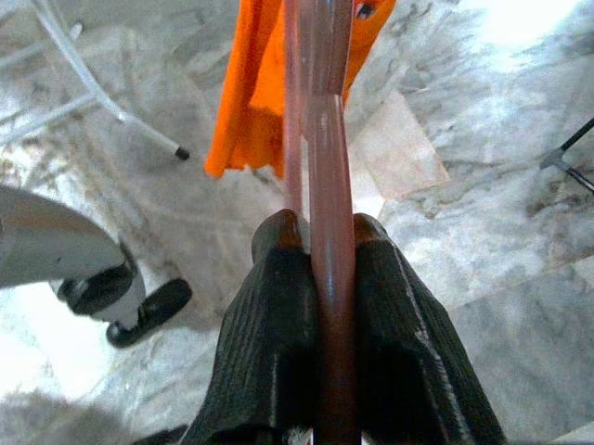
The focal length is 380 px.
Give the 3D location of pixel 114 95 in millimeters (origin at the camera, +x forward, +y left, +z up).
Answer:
(1054, 509, 347)

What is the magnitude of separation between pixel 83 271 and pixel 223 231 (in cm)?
47.6

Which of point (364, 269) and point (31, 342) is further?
point (31, 342)

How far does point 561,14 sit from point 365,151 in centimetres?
96.3

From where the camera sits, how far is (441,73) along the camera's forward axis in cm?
115.6

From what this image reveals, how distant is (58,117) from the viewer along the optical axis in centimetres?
101.5

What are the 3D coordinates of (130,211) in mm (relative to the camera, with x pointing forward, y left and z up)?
(915, 403, 16)

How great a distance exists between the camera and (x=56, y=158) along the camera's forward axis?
38.03 inches

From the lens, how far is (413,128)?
1059 millimetres

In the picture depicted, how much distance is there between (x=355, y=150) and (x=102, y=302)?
73.6cm

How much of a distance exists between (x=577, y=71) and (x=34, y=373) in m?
1.690

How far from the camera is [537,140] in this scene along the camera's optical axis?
3.516ft

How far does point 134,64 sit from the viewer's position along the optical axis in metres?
1.103

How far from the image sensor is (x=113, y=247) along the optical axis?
0.480m

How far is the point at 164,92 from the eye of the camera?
41.98 inches

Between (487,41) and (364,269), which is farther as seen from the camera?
(487,41)

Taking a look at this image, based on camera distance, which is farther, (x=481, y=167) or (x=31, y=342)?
(x=481, y=167)
